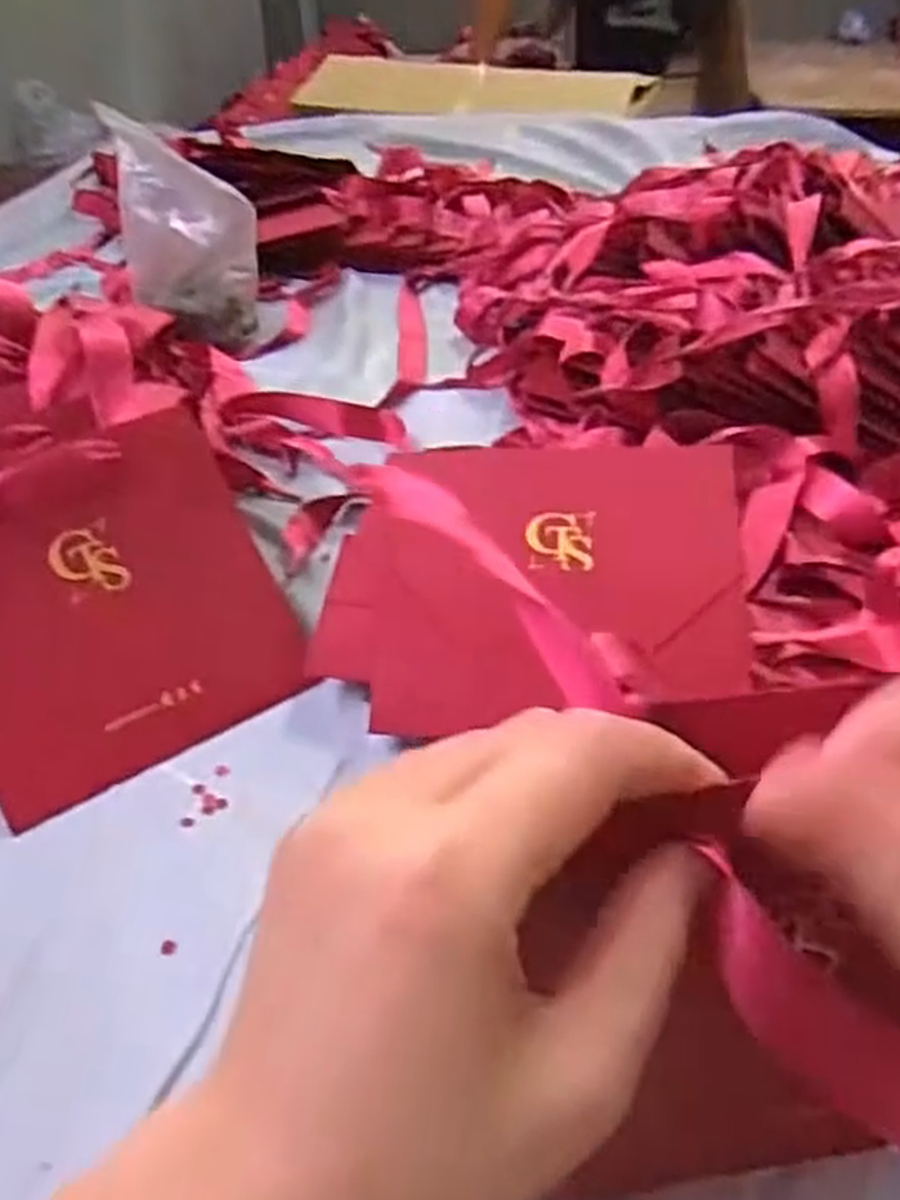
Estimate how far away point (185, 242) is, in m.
0.657
